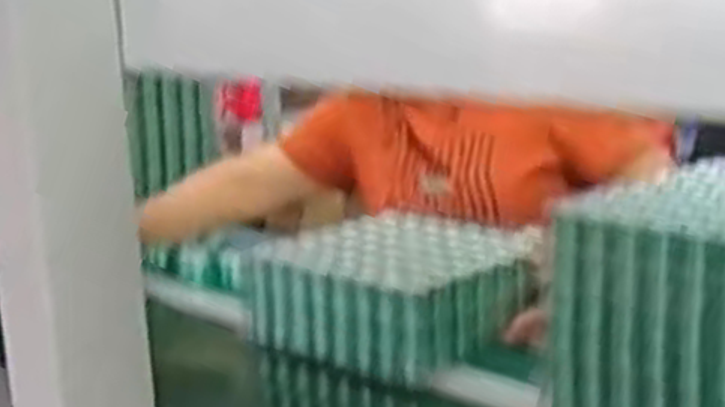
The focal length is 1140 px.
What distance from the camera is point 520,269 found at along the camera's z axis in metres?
1.42

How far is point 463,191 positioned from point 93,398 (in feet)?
4.22

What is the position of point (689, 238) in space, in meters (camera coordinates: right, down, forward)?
(0.296, 0.032, 1.046)

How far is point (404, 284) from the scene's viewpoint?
4.285ft

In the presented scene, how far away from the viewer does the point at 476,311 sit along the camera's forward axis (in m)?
1.36

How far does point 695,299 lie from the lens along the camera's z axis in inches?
40.97

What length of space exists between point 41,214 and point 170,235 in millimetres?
1460

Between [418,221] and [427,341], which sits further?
[418,221]

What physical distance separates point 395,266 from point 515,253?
16.4cm

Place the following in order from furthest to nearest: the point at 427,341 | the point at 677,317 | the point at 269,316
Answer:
the point at 269,316 > the point at 427,341 > the point at 677,317

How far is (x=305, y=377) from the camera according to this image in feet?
4.68

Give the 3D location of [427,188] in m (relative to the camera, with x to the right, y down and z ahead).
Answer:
(0.096, -0.022, 1.715)

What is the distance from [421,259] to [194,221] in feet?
1.86

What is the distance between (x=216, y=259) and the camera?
1819mm

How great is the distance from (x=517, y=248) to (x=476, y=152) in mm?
231

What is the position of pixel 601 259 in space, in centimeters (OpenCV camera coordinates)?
(23.2, 5.4, 112.2)

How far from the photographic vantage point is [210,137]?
212.0 cm

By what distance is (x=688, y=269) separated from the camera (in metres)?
1.04

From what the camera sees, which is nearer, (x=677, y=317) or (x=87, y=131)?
(x=87, y=131)

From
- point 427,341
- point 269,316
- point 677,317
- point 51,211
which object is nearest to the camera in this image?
point 51,211

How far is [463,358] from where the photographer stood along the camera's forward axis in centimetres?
134.3

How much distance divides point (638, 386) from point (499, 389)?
0.534 ft

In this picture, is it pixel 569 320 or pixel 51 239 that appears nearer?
pixel 51 239
